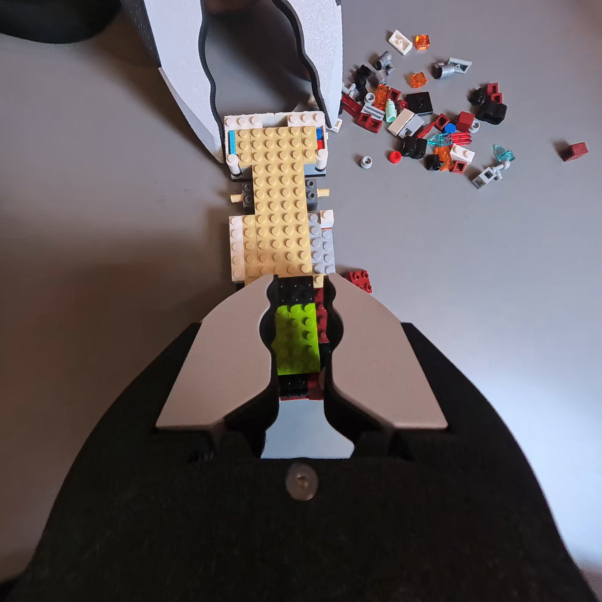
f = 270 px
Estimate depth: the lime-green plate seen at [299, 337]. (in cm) Maybe 15.1 centimetres.
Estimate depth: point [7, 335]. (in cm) Maybe 17.4 centimetres.
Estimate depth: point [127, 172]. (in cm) Maybe 18.4 centimetres.
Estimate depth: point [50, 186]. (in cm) Maybe 18.2 centimetres.
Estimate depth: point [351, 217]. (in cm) Maybe 18.4 centimetres.
